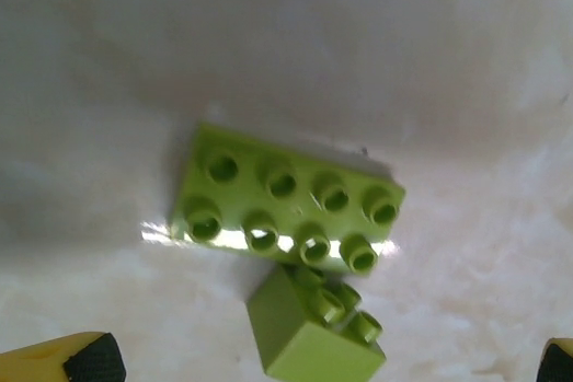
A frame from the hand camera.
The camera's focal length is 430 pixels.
- the long light green lego at (255, 196) width: 0.031 metres
- the small light green lego at (316, 343) width: 0.043 metres
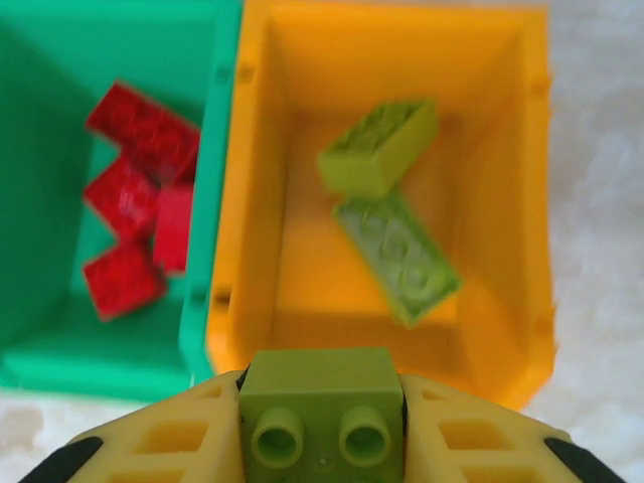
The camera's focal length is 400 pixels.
- the green brick at (417, 277) width: 0.031 metres
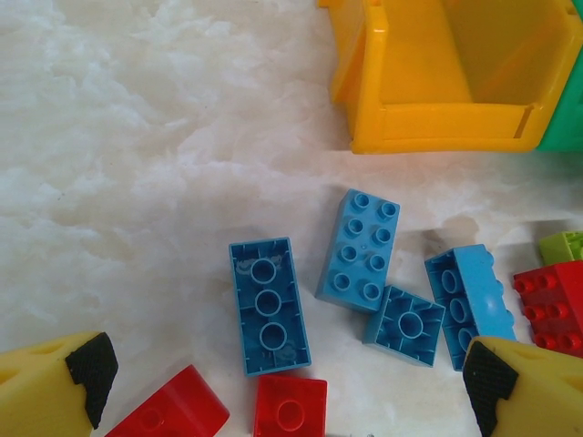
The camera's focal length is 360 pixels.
- the blue brick at (274, 340) width: 0.031 metres
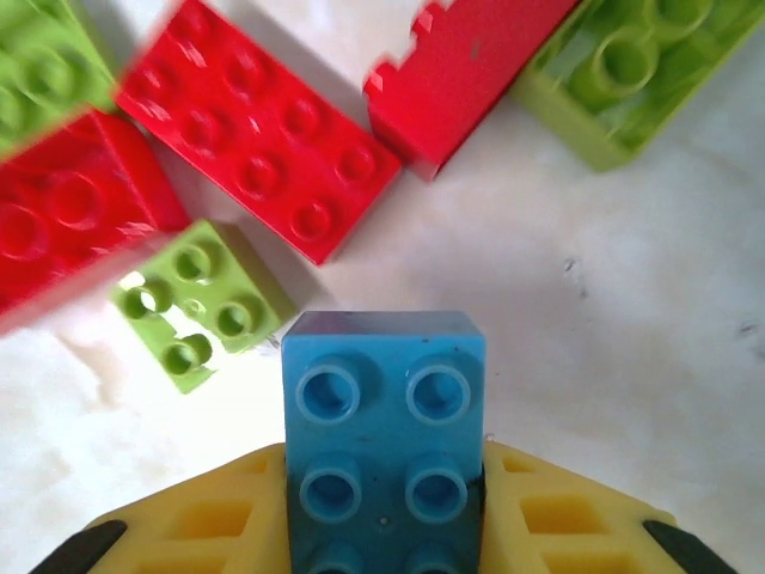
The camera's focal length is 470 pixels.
- the small green brick at (206, 299) width: 0.036 metres
